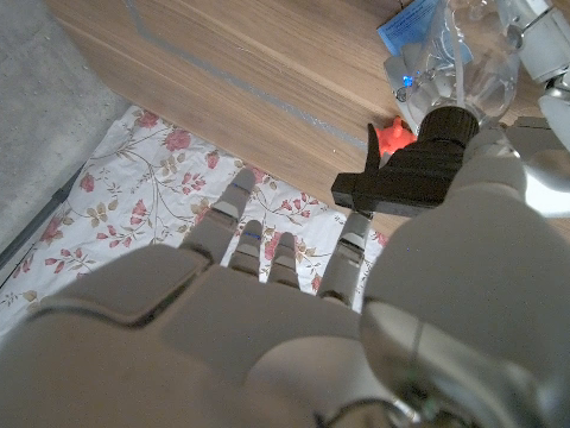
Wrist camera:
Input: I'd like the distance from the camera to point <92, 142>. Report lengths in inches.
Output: 28.5 in
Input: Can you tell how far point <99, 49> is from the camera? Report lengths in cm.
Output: 58.2 cm
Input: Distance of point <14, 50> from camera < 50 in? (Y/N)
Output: Y
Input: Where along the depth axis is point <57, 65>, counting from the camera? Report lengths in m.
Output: 0.606 m
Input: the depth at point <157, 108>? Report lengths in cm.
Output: 67.4 cm
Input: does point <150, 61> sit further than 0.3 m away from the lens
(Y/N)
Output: Y
